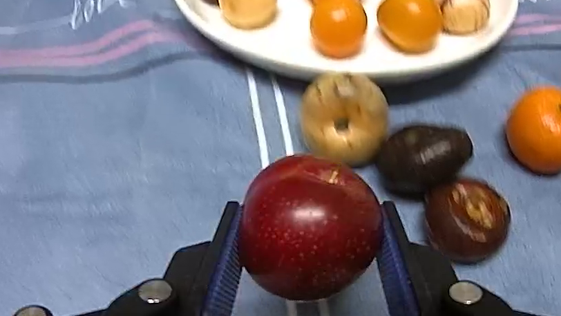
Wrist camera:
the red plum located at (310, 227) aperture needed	1.4 in.
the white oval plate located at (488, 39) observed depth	9.1 in.
